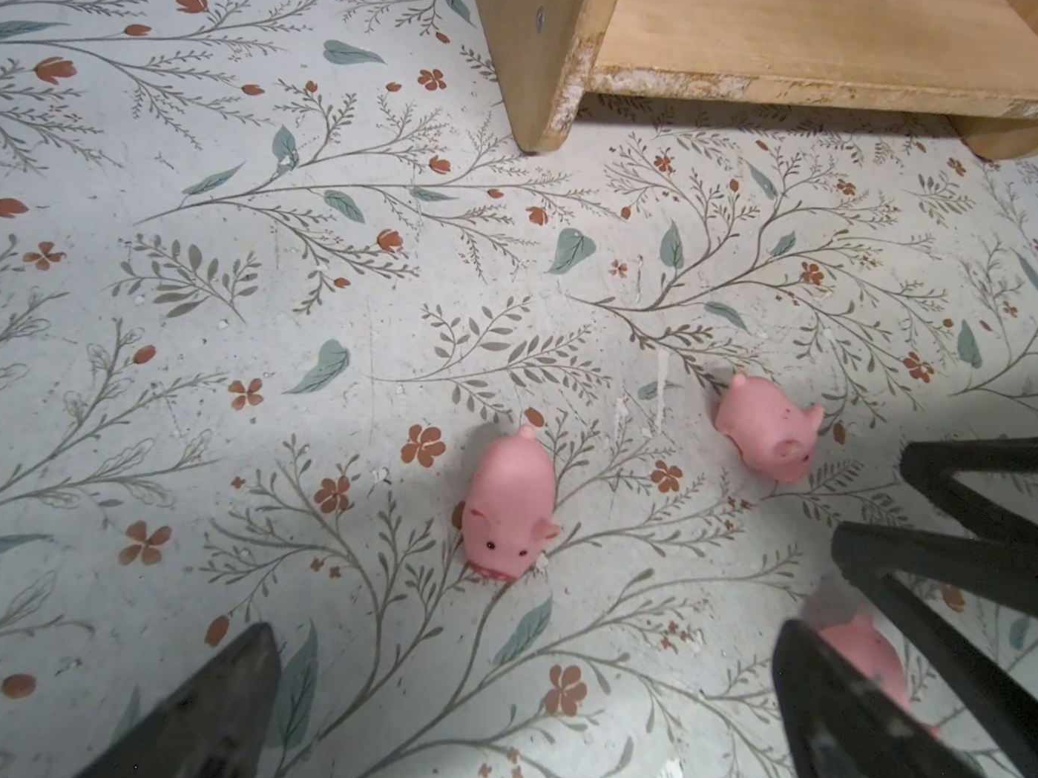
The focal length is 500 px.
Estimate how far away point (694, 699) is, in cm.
18.3
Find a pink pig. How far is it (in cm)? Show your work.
Location: (507, 524)
Opposite edges: (465, 509), (553, 499)
Span in the image = √((553 − 465)² + (509 − 499)²) = 89 px
True span ≈ 3.1 cm
Distance = focal length × true span ÷ span in the image = 500 × 3.1 ÷ 89 = 17.4 cm
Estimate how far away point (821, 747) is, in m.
0.08
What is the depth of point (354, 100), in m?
0.26
